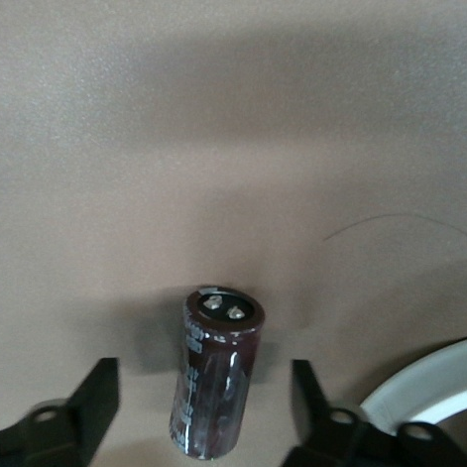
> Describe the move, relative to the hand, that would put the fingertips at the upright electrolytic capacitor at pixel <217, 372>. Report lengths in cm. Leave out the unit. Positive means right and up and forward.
[0.7, 2.0, -2.9]
